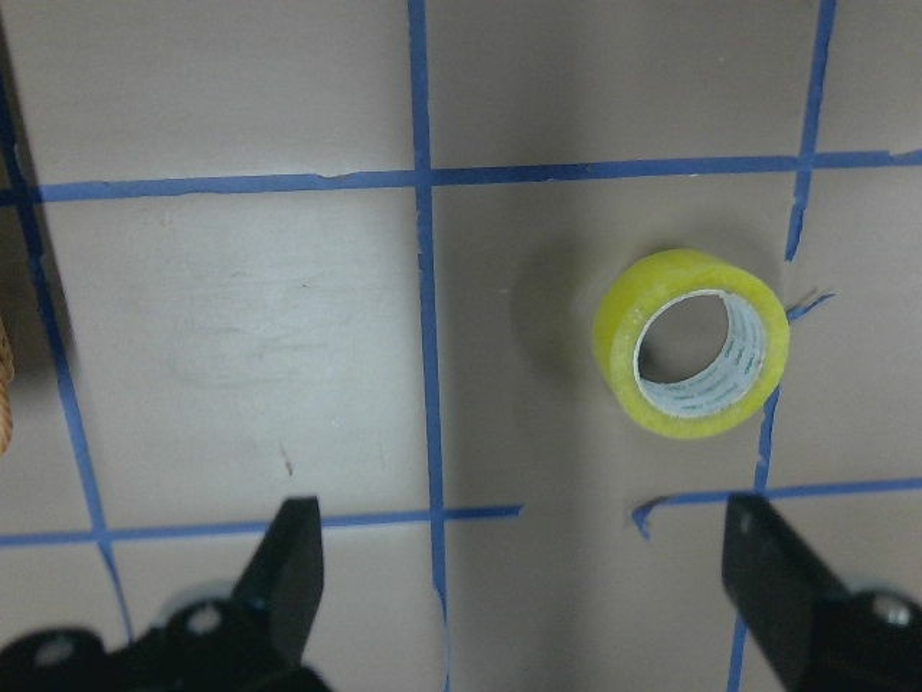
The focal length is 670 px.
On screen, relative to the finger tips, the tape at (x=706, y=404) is higher.
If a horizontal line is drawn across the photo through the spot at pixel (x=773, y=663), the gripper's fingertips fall above it.
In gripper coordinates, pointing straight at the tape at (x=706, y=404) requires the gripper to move down.
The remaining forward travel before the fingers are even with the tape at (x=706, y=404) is 10.6 inches.
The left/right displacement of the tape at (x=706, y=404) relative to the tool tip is 5.2 inches right.
